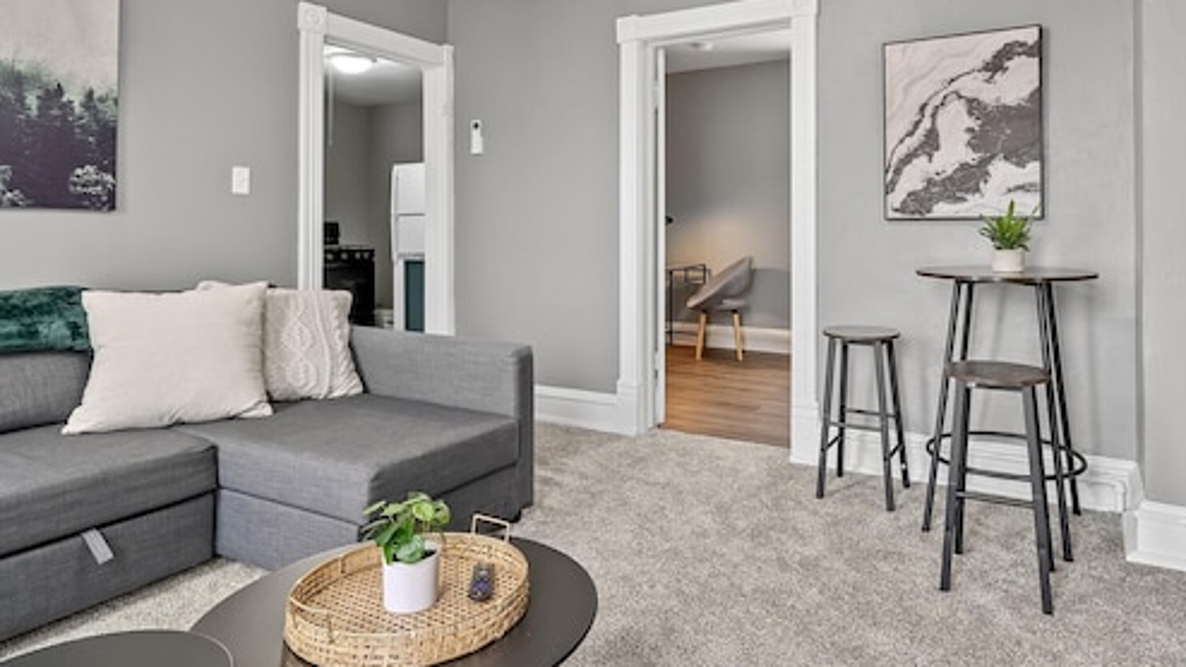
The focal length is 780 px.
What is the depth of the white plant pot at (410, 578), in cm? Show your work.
Edge pixels: (437, 550), (386, 612)
True size ~ 13.3 cm
Apparent size = sqrt((437 - 386)**2 + (612 - 550)**2) = 80 px
Depth = focal length * true size / apparent size = 780 * 13.3 / 80 = 129.7 cm
